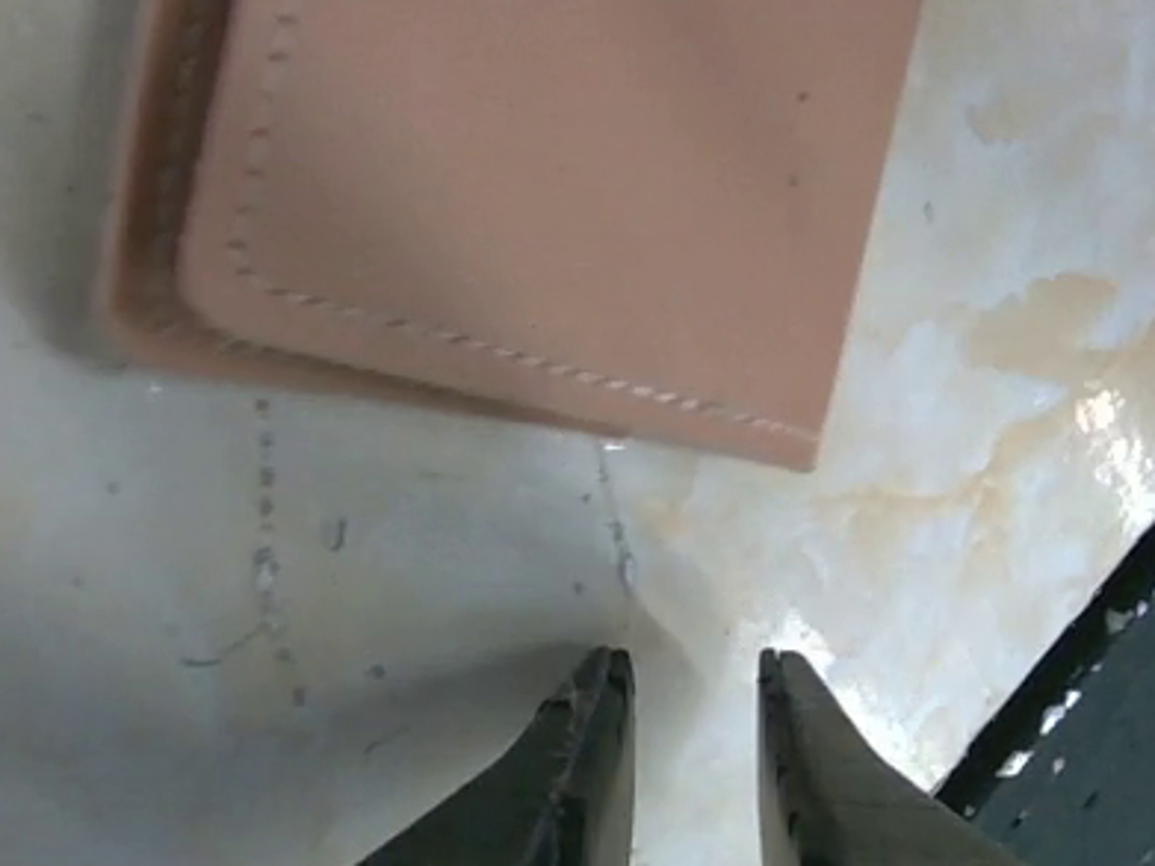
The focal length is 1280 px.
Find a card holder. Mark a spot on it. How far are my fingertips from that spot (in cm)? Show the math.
Where the fingertips would meet: at (691, 684), depth ≈ 14.9 cm
Card holder: at (542, 104), depth ≈ 11.3 cm
Ahead = object depth - fingertip depth = 11.3 - 14.9 = -3.6 cm
Right of the fingertips ≈ -1.3 cm
Down from the fingertips ≈ -5.6 cm
Straight-line distance = sqrt(ahead^2 + right^2 + down^2) = sqrt((-3.6)^2 + (-1.3)^2 + (-5.6)^2) = 6.8 cm
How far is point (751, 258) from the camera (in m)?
0.134
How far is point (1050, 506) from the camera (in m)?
0.190
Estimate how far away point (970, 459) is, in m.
0.178
